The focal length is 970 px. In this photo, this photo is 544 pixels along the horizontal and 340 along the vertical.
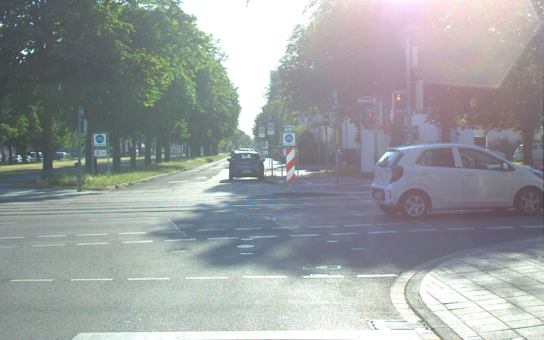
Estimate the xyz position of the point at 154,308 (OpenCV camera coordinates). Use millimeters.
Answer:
(-1131, 1382, 9511)

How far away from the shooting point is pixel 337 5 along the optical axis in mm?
51333

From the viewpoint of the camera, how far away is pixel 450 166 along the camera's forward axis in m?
19.0

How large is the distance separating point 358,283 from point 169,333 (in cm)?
348

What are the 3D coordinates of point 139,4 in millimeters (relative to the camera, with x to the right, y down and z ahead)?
(-7121, -8810, 53082)

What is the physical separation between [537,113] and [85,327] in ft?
185

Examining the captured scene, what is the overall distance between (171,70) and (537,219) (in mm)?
43229

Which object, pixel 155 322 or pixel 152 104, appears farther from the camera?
pixel 152 104

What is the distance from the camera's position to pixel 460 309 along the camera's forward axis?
9.39m

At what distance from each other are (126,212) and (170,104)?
1982 inches

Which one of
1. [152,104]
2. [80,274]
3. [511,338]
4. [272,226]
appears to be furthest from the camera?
[152,104]

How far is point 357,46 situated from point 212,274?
1229 inches

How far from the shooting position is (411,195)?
18773 mm

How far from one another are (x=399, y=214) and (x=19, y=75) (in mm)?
27005

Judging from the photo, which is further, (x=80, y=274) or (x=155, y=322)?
(x=80, y=274)

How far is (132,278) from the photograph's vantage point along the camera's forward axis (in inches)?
462

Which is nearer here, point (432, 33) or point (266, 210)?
point (266, 210)

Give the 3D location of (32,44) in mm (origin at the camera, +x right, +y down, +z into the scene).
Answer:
(-9835, -5041, 40197)

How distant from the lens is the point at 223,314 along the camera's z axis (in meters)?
9.12

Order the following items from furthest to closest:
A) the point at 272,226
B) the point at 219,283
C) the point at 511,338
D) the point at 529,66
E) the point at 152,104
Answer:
the point at 152,104 → the point at 529,66 → the point at 272,226 → the point at 219,283 → the point at 511,338

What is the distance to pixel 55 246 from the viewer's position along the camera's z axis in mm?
15653

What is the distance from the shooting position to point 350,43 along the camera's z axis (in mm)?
41178

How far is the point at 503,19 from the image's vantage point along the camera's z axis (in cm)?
3907
